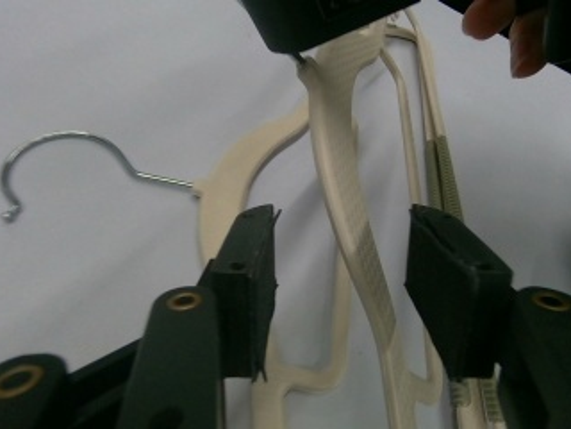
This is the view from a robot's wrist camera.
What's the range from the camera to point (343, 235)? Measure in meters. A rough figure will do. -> Approx. 0.09 meters.
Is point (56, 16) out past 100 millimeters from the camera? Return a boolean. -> True
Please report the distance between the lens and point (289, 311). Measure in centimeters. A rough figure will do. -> Approx. 16 centimeters.
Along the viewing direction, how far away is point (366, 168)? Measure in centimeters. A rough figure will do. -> Approx. 21 centimeters.
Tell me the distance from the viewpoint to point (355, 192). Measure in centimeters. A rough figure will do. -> Approx. 10 centimeters.
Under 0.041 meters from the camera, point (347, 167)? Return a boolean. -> False
